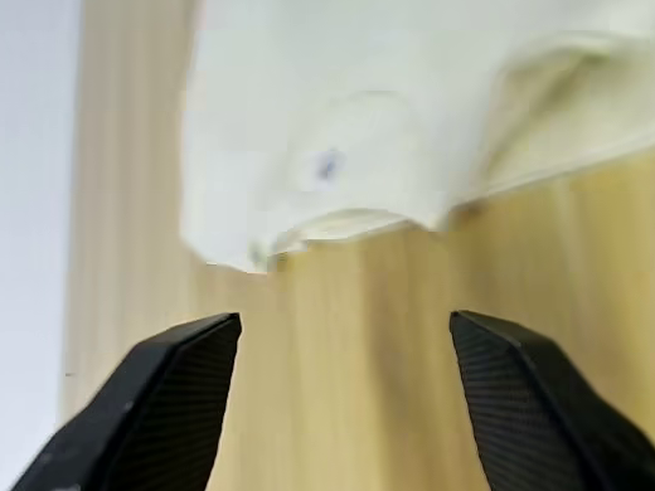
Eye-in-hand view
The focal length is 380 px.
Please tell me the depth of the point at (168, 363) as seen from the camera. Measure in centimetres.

It's roughly 6.4 cm from the lens.

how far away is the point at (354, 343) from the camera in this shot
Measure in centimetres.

Approximately 20.3 cm.

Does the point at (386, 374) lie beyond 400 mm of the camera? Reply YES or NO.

NO

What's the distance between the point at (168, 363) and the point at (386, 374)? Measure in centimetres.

Estimated: 14.2 cm.

